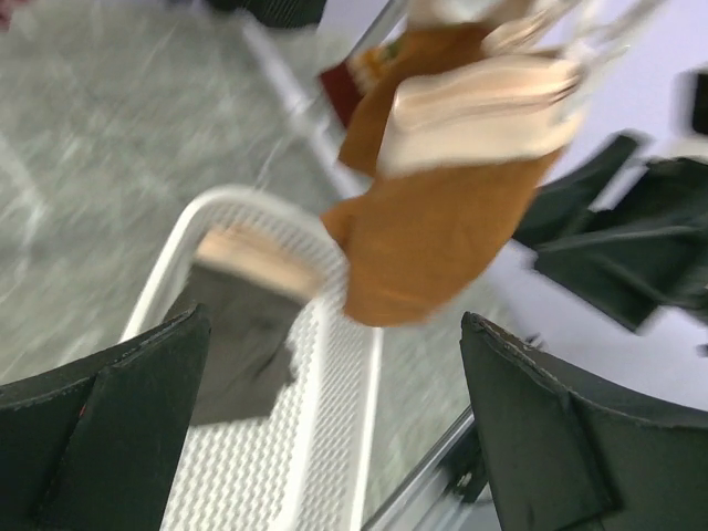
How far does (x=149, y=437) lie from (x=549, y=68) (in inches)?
7.55

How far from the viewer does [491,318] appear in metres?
0.791

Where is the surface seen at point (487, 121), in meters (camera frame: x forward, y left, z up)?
(0.179, -0.056, 0.061)

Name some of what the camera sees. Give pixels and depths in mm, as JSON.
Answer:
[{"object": "underwear", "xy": [443, 221], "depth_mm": 235}]

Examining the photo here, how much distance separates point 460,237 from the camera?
23.5 centimetres

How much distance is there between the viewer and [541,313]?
2.695 feet

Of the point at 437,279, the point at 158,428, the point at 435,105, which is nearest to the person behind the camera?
the point at 158,428

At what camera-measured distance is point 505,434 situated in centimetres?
11.1

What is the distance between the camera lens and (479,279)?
0.818m

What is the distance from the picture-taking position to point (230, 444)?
1.382 ft

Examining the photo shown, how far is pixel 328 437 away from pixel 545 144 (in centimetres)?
36.9

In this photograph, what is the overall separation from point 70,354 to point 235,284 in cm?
16.1

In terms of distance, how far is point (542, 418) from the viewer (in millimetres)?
91

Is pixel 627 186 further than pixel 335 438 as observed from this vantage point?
No

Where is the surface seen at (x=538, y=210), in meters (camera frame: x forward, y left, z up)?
(0.280, -0.121, 0.037)

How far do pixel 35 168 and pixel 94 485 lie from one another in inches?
17.37

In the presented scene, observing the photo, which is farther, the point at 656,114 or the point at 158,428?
the point at 656,114

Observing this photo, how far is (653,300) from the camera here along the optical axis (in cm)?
23.9
